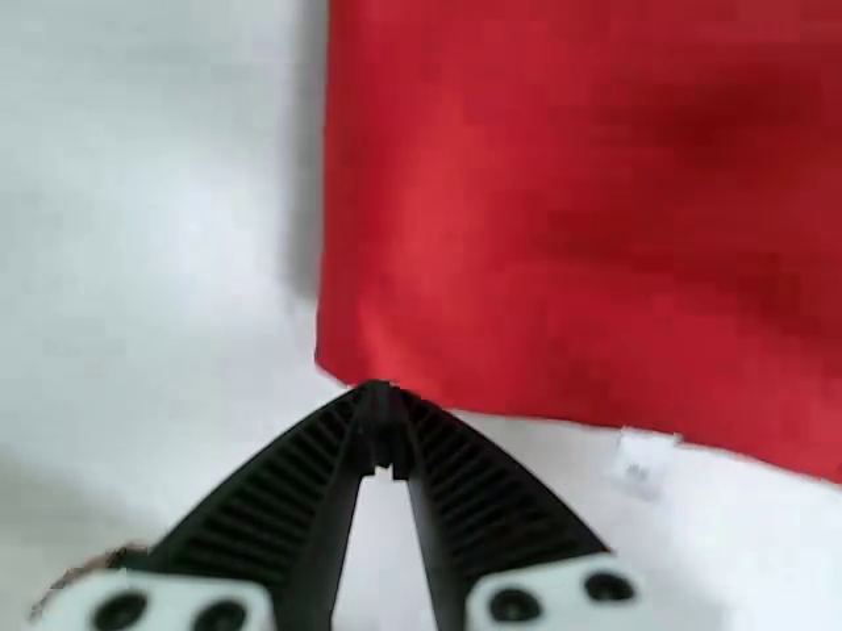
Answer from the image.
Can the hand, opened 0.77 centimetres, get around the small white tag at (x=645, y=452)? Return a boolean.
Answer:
False
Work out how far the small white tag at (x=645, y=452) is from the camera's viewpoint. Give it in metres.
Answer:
0.211 metres.
